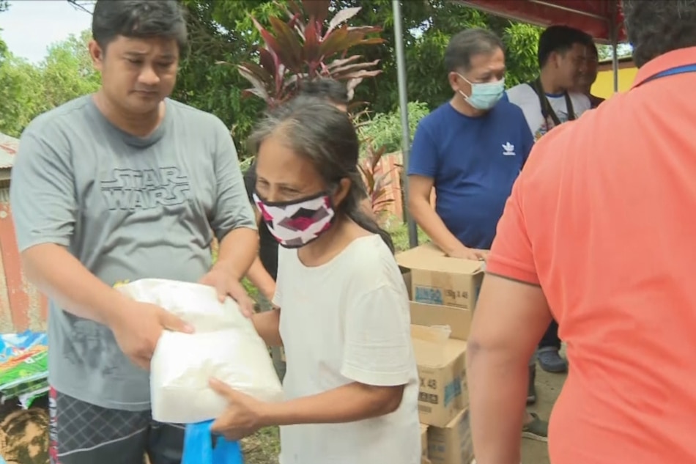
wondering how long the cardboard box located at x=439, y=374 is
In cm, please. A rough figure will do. 33
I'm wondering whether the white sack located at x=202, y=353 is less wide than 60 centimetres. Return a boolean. True
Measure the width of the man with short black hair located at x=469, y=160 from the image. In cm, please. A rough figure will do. 40
